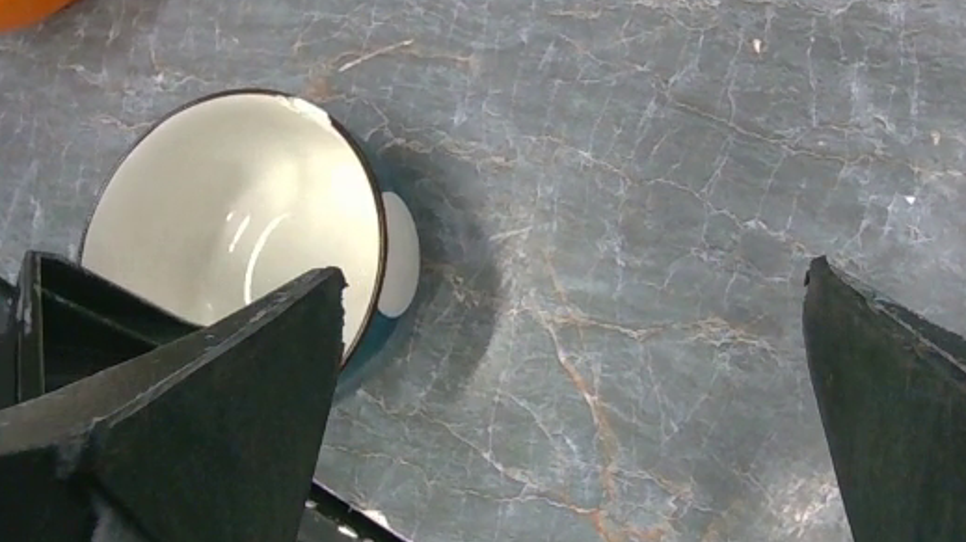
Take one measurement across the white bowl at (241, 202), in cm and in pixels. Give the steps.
True size ≈ 10.9 cm
Opposite edges: (128, 152), (413, 294)
Size in the image = √((413 − 128)² + (294 − 152)²) = 318 px
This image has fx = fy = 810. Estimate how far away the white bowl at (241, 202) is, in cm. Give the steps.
Distance from the camera = focal length × true size ÷ size in the image = 810 × 10.9 ÷ 318 = 27.8 cm
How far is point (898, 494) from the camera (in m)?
0.10
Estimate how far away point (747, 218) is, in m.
0.29
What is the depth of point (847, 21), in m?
0.30
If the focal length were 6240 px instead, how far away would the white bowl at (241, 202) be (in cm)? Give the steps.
Distance from the camera = focal length × true size ÷ size in the image = 6240 × 10.9 ÷ 318 = 213.9 cm
